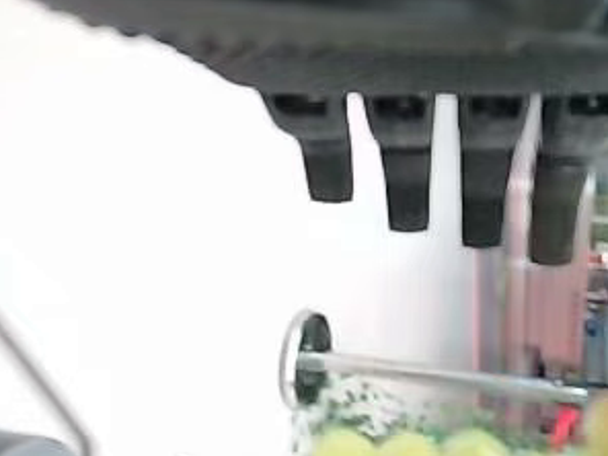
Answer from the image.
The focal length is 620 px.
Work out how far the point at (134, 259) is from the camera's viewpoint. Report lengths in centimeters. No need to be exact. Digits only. 113
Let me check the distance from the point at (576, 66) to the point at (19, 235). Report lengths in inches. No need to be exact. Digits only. 38
